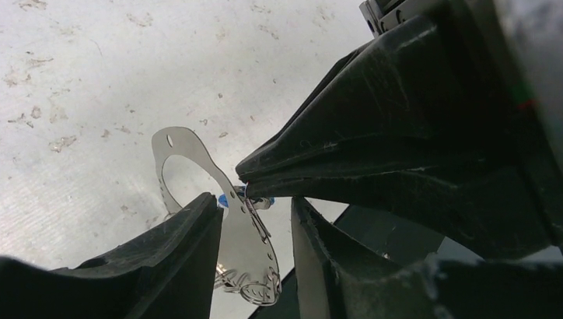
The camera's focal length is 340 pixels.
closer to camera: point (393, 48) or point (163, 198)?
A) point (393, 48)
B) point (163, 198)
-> A
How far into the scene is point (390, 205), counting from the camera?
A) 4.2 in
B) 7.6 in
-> A
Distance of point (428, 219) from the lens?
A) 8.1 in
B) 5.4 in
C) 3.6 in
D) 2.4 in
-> C
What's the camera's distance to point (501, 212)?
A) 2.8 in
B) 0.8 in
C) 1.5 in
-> A
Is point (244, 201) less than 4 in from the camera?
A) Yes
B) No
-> B
